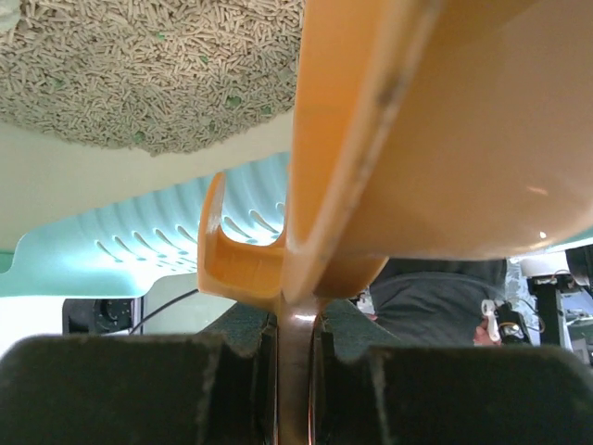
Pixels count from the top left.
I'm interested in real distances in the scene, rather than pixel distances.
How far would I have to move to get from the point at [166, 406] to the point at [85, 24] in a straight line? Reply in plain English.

Measured in 3D, the distance from the point at [166, 406] to the point at [85, 24] is 172 millimeters.

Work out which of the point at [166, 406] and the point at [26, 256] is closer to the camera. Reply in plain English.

The point at [166, 406] and the point at [26, 256] differ in depth, and the closer of them is the point at [166, 406].

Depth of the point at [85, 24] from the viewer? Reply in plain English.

The point at [85, 24] appears at a camera distance of 151 millimeters.

